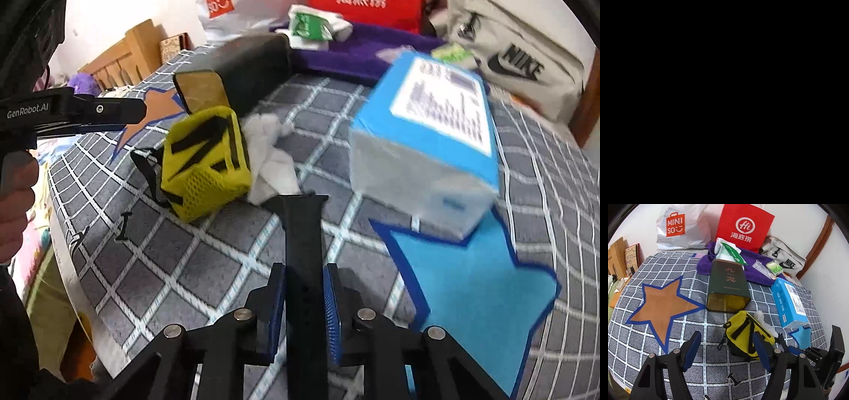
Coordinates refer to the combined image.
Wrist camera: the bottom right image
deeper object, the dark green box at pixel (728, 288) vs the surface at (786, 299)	the surface at (786, 299)
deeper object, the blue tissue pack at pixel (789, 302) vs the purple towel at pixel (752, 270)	the purple towel
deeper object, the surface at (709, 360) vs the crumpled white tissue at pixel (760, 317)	the crumpled white tissue at pixel (760, 317)
